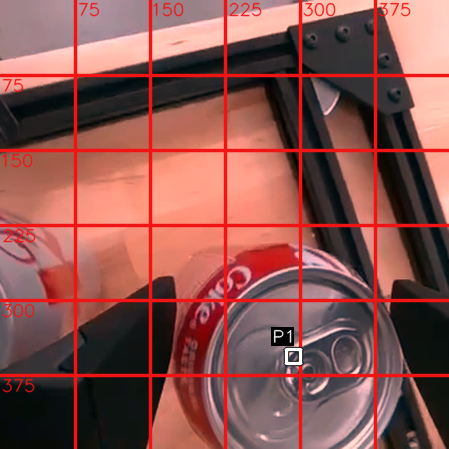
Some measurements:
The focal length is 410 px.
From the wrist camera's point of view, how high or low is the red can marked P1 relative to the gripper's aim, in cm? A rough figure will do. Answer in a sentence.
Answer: You need 1 centimeter down.
